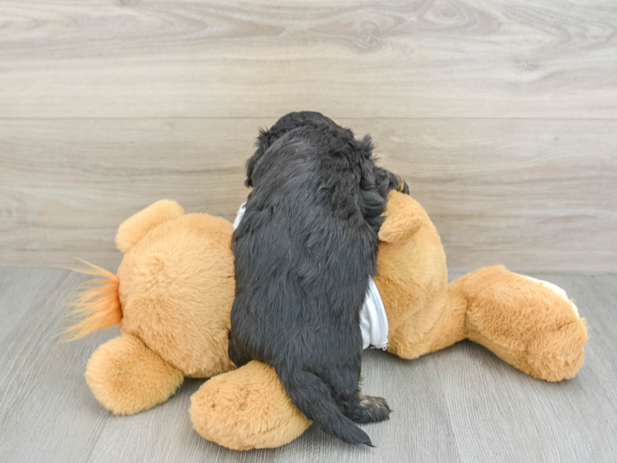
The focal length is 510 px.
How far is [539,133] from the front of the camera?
89cm

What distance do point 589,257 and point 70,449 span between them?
0.93 m

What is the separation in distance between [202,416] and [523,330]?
0.45 meters

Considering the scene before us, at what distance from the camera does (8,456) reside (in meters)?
0.62

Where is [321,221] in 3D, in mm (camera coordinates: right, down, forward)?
(16, -12, 600)

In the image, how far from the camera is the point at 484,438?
64 centimetres

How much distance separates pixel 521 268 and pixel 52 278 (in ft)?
3.01

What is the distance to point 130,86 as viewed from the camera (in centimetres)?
88

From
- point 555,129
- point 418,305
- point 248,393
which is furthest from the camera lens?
point 555,129

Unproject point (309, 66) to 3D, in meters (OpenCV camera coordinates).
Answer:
(0.00, -0.27, 0.86)

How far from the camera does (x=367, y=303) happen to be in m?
0.66

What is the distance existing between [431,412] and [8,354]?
64 cm

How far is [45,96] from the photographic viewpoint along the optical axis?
2.96 ft

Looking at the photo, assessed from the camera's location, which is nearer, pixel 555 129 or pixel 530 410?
pixel 530 410

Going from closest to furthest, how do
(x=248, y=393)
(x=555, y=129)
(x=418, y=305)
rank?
(x=248, y=393), (x=418, y=305), (x=555, y=129)

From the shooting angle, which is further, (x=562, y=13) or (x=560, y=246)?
(x=560, y=246)

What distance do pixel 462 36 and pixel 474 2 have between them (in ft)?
0.17

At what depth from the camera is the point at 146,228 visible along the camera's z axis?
753 mm

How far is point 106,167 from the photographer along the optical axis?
940mm

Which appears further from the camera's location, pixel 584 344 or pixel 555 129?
pixel 555 129

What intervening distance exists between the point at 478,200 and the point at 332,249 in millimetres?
451

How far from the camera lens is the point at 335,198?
2.01 ft

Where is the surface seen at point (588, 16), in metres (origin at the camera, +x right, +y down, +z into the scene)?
(0.45, -0.34, 0.82)
